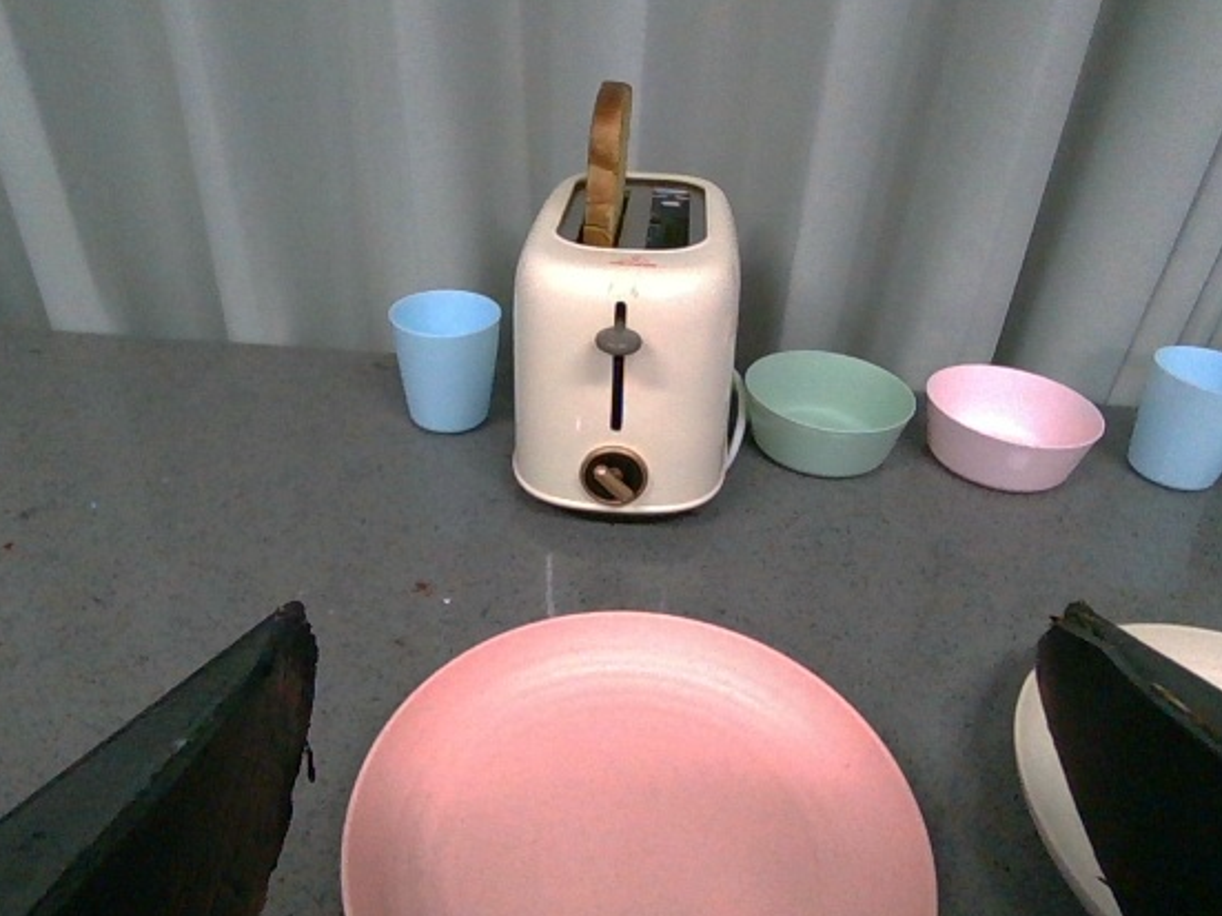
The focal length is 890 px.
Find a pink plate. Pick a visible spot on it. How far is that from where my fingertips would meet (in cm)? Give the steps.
Where the fingertips would meet: pixel (673, 636), depth ~ 10.2 cm
Pink plate: pixel (628, 790), depth ~ 39.3 cm
Forward = object depth - fingertip depth = 39.3 - 10.2 = 29.1 cm
Right of the fingertips ~ 0.6 cm
Down from the fingertips ~ 13.0 cm
Distance = sqrt(forward**2 + right**2 + down**2) = sqrt(29.1**2 + 0.6**2 + 13.0**2) = 31.9 cm
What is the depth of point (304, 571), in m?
0.515
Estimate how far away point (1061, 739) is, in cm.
9.6
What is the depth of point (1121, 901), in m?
0.089
